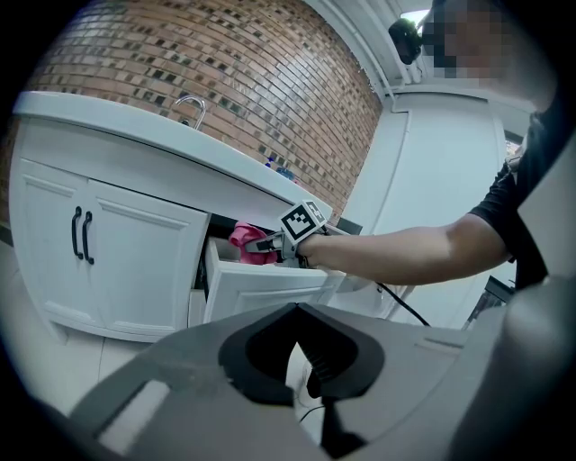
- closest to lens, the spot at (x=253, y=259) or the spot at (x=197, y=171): The spot at (x=197, y=171)
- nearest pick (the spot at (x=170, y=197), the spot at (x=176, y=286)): The spot at (x=170, y=197)
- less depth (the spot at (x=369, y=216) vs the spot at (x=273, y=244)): The spot at (x=273, y=244)
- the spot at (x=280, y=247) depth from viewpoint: 0.304m
